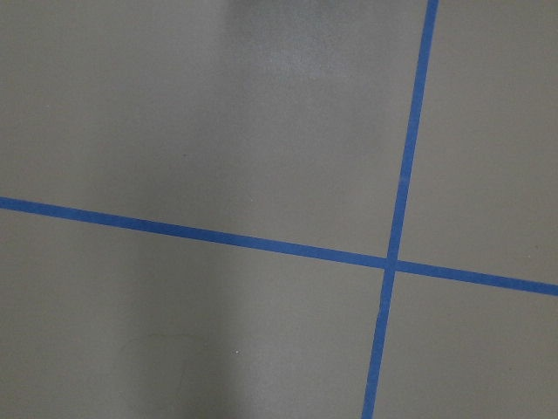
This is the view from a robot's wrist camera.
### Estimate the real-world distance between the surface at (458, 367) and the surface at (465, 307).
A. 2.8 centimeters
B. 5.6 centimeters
B. 5.6 centimeters

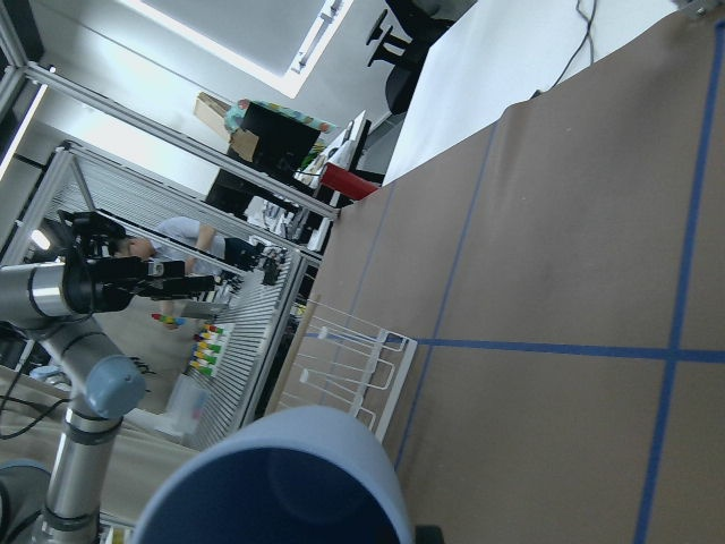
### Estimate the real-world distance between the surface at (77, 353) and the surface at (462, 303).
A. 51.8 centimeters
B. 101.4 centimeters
A. 51.8 centimeters

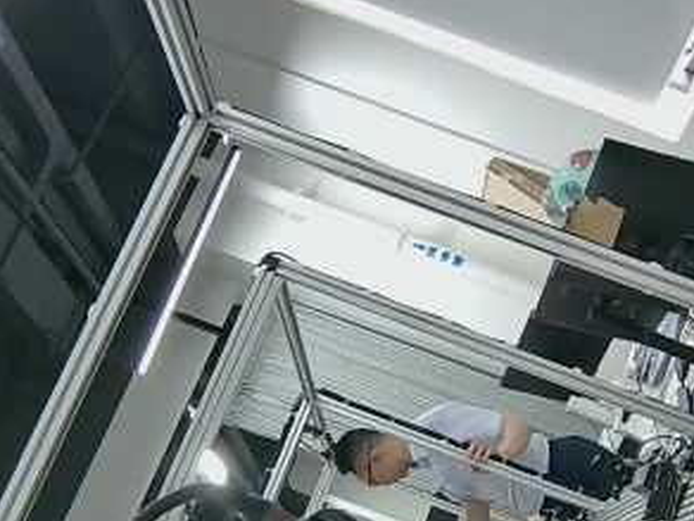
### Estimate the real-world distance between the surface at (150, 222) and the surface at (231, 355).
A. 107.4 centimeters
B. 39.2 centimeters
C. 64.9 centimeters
C. 64.9 centimeters

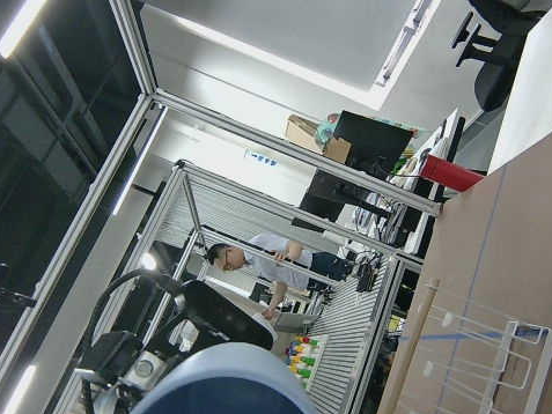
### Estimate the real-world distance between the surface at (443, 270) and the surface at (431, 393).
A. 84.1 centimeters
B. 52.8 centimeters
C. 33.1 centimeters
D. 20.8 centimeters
C. 33.1 centimeters

